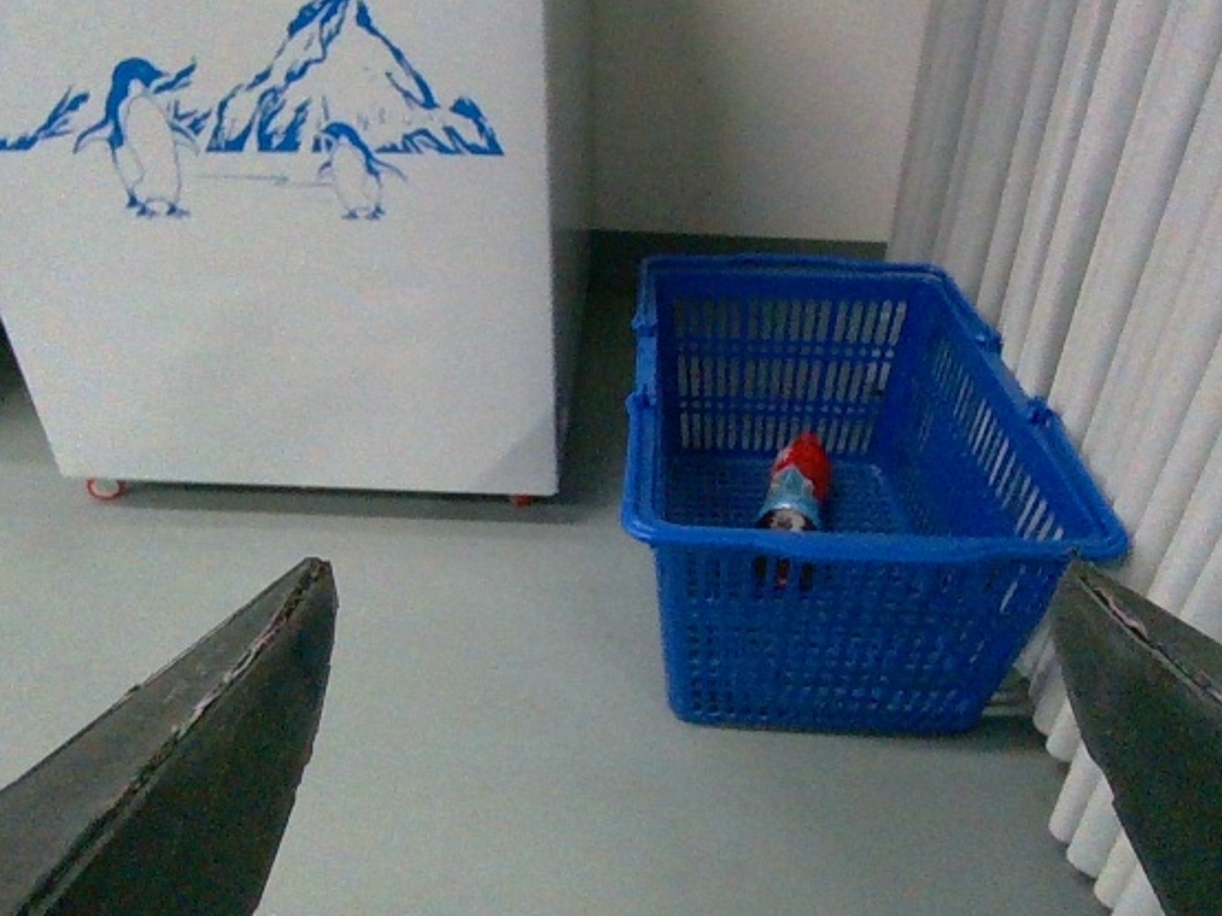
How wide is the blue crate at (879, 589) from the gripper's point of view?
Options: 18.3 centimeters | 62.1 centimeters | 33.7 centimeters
33.7 centimeters
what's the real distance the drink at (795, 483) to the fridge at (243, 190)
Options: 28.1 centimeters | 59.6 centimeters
59.6 centimeters
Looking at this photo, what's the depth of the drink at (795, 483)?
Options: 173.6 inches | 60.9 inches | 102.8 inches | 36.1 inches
36.1 inches
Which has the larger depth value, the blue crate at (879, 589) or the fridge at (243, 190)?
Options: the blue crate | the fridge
the fridge
